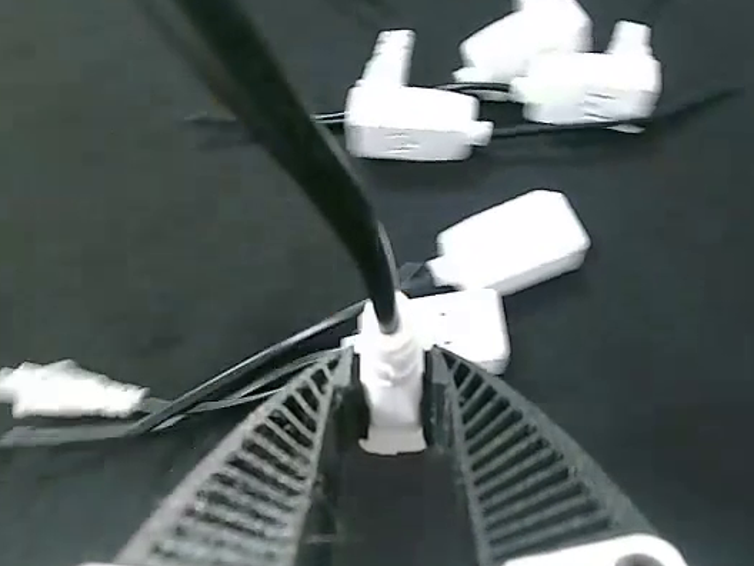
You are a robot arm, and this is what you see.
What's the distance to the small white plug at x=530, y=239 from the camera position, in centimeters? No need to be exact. ~26cm
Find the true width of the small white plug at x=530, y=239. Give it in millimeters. ~34mm
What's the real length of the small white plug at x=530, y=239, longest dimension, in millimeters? ~62mm
